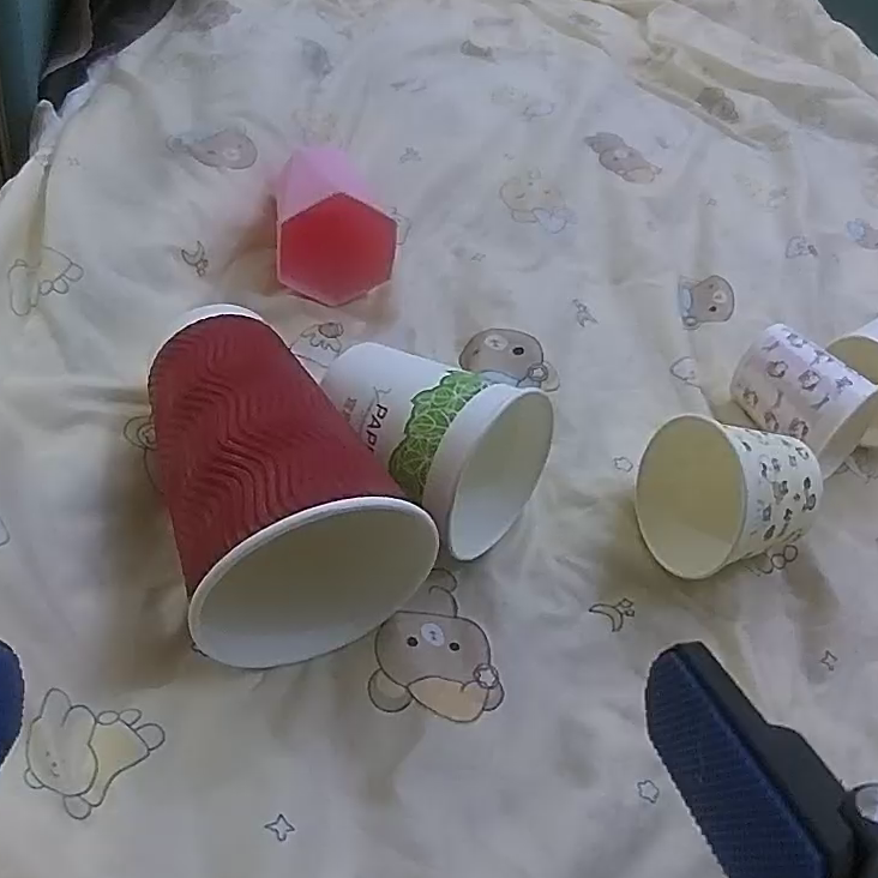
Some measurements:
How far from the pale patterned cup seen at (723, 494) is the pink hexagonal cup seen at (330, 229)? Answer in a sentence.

In the real scene, the pink hexagonal cup seen at (330, 229) and the pale patterned cup seen at (723, 494) are separated by 22.8 cm, point to point.

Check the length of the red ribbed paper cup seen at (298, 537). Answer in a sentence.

The longest measurement of the red ribbed paper cup seen at (298, 537) is around 12.3 cm.

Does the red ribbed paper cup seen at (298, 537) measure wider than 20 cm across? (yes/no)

No.

